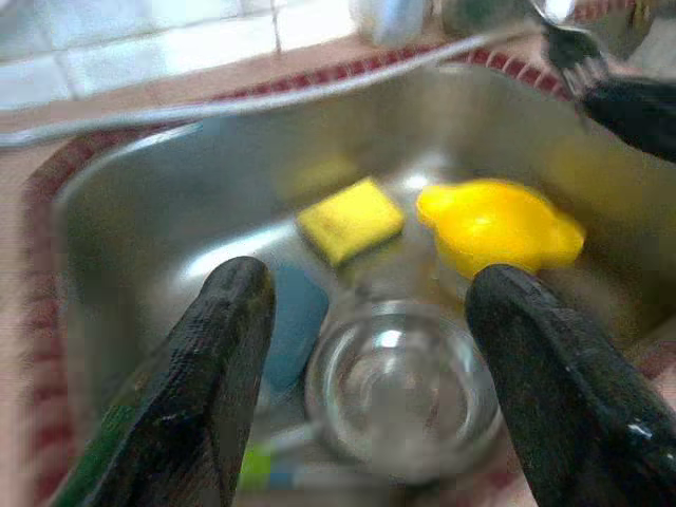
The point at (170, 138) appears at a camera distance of 32.9 cm.
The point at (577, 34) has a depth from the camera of 21.9 cm.
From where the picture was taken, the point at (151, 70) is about 37.0 cm away.
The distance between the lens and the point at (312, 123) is 38.1 cm.
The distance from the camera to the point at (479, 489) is 13.8 cm.
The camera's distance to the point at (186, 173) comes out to 35.1 cm.
